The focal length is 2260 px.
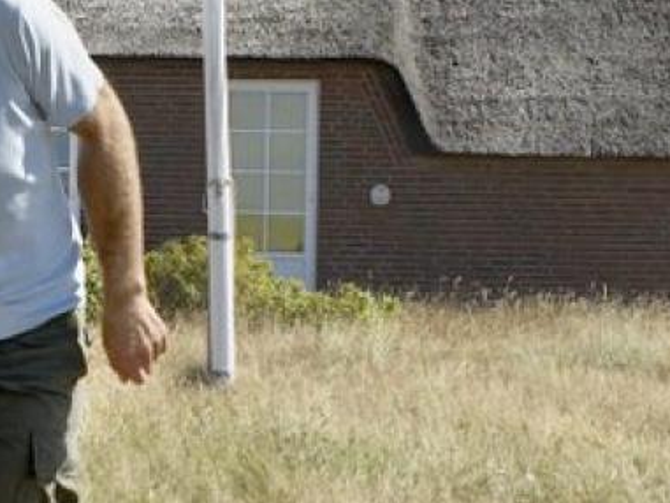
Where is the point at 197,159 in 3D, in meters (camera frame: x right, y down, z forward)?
(-1.19, -0.80, 19.57)

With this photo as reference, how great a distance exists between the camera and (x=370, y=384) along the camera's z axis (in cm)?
1094

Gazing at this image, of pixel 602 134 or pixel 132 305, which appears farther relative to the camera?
pixel 602 134

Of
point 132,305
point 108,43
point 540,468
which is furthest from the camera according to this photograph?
point 108,43

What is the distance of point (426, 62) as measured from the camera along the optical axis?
66.1 ft

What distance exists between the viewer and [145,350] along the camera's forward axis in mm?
4137

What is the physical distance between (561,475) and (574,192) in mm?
12288

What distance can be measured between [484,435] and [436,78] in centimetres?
1132

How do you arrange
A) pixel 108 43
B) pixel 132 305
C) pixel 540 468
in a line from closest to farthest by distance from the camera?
pixel 132 305, pixel 540 468, pixel 108 43

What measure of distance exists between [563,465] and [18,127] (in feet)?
14.0

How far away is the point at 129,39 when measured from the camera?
19.4 meters

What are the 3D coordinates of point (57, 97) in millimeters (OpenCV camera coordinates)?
(-511, -283, 4132)

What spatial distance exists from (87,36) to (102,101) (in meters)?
15.5

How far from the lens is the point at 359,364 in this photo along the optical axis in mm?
11996

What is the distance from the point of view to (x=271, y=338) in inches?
544

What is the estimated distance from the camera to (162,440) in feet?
28.1

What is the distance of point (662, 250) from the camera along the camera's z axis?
19936 mm

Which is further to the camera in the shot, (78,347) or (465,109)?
(465,109)

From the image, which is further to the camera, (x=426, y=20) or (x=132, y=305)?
(x=426, y=20)

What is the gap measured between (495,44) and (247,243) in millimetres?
5297

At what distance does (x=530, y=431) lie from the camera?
29.7ft

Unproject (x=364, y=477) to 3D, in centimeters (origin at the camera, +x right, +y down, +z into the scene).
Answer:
(10, 77, 774)

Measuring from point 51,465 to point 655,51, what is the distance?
648 inches
